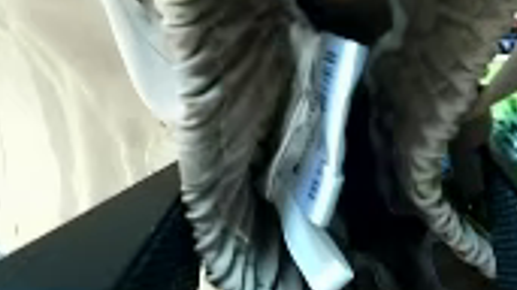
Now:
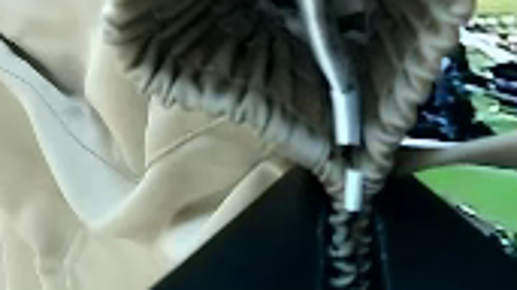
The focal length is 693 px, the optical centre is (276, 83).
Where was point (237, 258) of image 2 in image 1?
on the gripper
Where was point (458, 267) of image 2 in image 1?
on the gripper
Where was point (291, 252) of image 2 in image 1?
on the gripper
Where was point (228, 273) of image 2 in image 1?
on the gripper
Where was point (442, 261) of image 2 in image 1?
on the gripper
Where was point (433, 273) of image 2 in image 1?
on the gripper
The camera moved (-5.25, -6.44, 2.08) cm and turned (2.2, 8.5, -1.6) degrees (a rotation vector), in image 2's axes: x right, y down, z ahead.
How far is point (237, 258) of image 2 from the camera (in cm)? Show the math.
Same point in image 1: it moves with the camera, so can't triangulate
Estimated depth ≈ 10.7 cm
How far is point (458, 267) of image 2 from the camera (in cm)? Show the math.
Same point in image 1: it moves with the camera, so can't triangulate
Estimated depth ≈ 10.5 cm
